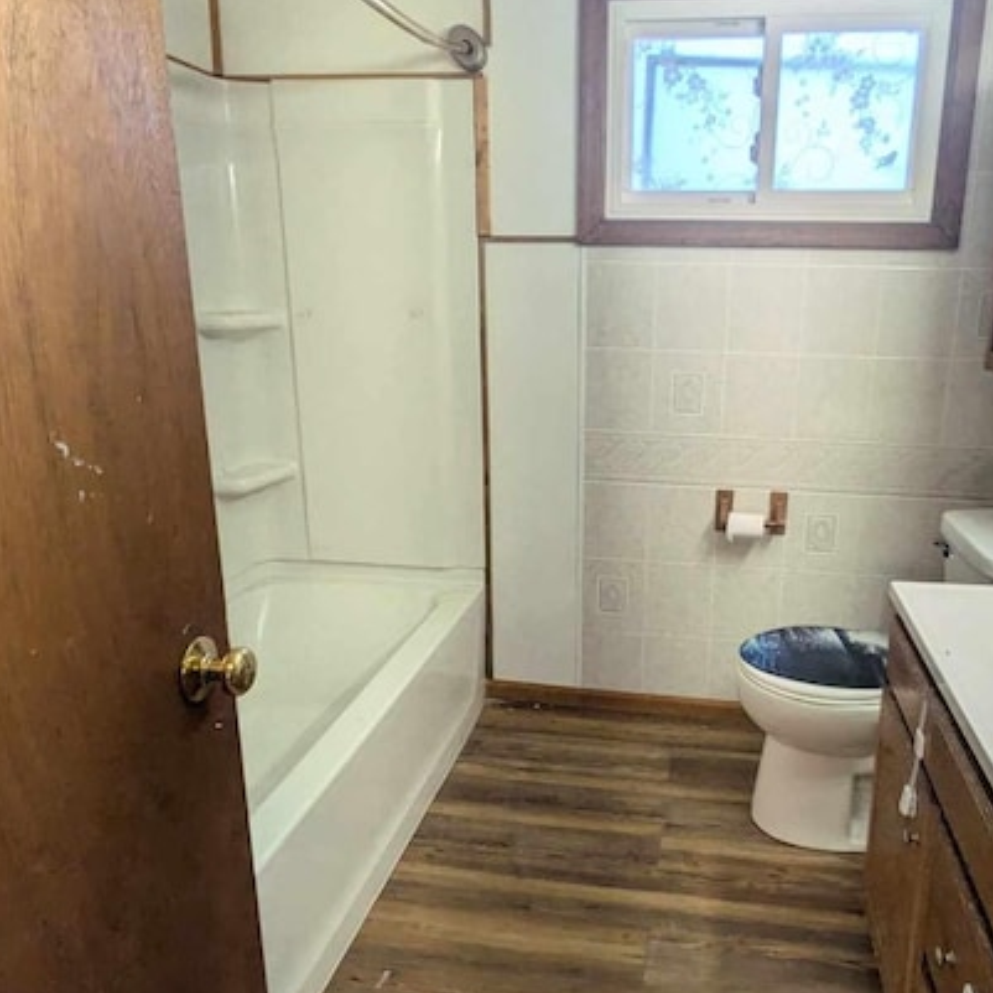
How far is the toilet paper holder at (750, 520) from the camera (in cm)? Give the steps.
Edge pixels: (713, 515), (787, 515)
True size ≈ 23.2 cm
Size in pixels = 787 - 713 = 74 px
Focal length ≈ 800 px
Distance = focal length × true size / size in pixels = 800 × 23.2 / 74 = 250.8 cm
